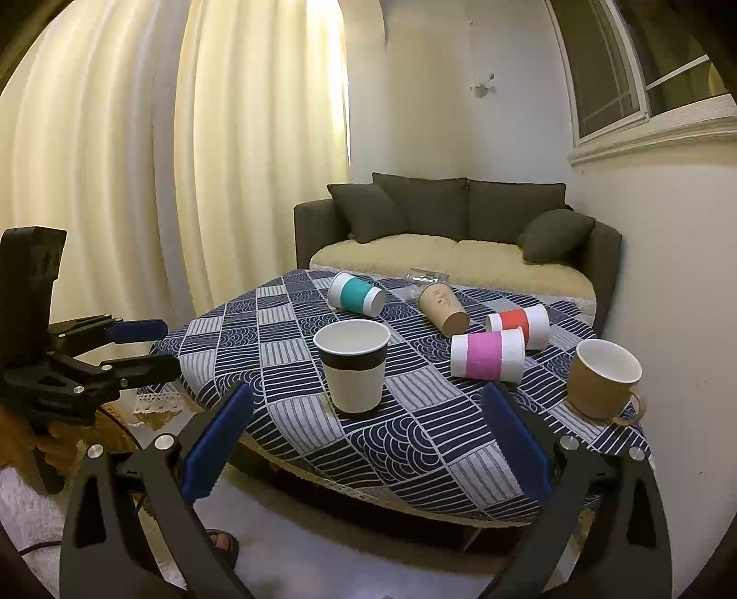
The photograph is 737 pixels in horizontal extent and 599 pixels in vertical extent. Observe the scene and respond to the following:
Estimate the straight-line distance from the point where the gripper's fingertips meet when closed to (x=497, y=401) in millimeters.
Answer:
60

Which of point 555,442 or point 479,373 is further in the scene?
point 479,373

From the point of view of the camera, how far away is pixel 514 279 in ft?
2.849

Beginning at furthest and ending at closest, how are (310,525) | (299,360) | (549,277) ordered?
(549,277)
(310,525)
(299,360)

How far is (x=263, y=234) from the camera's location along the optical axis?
1.257 metres

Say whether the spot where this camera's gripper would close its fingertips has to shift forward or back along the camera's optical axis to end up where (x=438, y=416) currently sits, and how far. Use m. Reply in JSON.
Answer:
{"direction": "forward", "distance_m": 0.155}

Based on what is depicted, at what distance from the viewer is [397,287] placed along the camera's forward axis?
683 millimetres

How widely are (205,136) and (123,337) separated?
1033 mm

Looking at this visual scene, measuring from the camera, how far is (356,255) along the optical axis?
3.647ft

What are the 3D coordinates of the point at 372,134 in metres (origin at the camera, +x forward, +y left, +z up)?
(1.551, -0.046, 1.081)

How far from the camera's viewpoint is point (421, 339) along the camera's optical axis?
1.473 feet

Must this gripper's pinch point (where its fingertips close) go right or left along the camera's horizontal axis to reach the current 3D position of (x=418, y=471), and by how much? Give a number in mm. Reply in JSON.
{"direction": "right", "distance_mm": 52}

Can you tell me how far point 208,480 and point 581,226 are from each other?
3.848 feet

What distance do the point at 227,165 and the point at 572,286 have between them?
55.27 inches

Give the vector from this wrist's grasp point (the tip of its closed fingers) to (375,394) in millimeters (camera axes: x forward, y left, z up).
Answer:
(156, -9, -55)

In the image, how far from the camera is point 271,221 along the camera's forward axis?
128.2 cm

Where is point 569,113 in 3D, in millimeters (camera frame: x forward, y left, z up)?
(983, -1136, 1076)

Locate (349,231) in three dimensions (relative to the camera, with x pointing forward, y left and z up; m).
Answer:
(1.401, 0.082, 0.377)

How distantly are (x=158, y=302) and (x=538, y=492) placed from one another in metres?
1.044

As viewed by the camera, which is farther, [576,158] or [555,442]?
[576,158]

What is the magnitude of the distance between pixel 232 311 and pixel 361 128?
1.547 m

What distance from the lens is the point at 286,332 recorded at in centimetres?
48.5

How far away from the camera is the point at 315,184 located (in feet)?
5.095

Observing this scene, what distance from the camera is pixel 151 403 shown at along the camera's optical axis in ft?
1.343

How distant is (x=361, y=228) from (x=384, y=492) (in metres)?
1.124

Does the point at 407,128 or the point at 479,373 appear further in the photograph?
the point at 407,128

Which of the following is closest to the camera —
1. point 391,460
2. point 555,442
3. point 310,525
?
point 555,442
